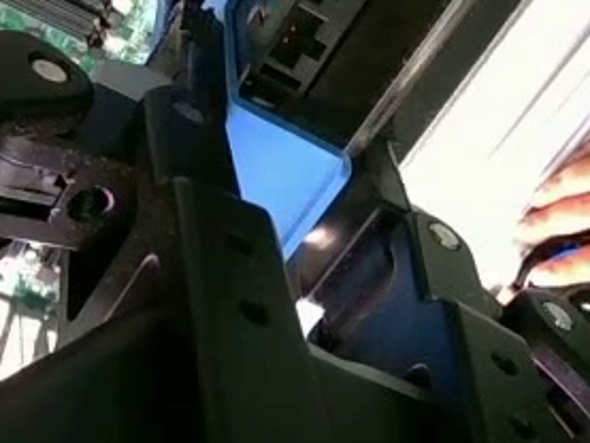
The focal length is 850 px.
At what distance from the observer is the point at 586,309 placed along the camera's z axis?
508 mm

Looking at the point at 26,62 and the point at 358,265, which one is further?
the point at 358,265

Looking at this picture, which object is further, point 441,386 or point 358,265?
point 358,265

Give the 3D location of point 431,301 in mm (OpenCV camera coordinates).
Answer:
(17, 10, 110)

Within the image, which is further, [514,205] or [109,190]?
[514,205]

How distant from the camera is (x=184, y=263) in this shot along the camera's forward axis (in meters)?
0.084

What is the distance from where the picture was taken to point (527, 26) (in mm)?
450

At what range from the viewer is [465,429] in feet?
0.291

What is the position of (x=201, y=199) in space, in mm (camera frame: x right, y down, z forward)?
(-11, -3, 94)

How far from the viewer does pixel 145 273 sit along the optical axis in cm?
9.4

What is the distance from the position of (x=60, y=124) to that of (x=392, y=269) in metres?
0.052

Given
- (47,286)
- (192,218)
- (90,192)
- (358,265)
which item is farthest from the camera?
(47,286)

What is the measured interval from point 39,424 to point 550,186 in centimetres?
46.6

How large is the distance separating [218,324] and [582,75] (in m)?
0.433

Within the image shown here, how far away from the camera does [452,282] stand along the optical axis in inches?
4.64

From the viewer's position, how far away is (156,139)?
107 mm

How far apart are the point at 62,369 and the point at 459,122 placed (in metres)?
0.426

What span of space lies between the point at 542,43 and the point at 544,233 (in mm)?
114

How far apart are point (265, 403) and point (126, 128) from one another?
53 mm

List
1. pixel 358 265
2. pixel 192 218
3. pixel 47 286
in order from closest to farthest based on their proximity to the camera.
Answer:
pixel 192 218, pixel 358 265, pixel 47 286

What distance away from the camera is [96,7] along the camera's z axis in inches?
15.68

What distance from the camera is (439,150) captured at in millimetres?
491

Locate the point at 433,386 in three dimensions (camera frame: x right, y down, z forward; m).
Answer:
(0.016, 0.019, 0.100)
